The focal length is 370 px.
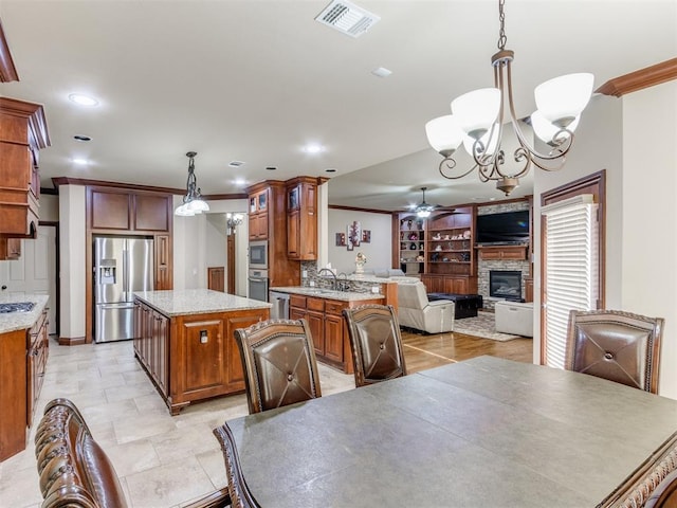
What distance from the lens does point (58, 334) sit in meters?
6.12

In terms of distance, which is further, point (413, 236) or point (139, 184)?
point (413, 236)

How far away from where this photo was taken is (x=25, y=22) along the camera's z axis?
193 centimetres

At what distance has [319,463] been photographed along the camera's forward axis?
44.9 inches

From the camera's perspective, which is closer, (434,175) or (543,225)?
(543,225)

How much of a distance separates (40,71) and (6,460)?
2.61 meters

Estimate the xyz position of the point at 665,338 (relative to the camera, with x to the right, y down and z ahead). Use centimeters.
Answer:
(218, 56, 246)

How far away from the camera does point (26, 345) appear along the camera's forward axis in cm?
273

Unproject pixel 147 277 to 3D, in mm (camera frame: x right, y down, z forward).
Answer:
(-3233, 403, 6258)

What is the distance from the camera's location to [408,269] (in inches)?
442

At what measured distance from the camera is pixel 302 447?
4.07 feet

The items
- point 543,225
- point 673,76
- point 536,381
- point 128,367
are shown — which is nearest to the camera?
point 536,381

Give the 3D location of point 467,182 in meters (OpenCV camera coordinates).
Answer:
(2.44, -1.35, 7.01)

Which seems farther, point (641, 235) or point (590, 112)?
point (590, 112)

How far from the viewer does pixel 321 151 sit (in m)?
4.30

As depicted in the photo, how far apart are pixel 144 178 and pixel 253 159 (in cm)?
218

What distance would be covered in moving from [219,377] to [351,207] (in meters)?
7.31

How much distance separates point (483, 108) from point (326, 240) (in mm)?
4305

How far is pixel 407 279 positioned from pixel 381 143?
11.4ft

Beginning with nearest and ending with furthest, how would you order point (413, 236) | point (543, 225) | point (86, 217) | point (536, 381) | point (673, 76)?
1. point (536, 381)
2. point (673, 76)
3. point (543, 225)
4. point (86, 217)
5. point (413, 236)

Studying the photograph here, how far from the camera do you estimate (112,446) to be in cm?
267

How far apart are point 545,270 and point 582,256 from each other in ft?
2.05

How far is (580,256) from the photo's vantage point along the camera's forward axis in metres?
3.02
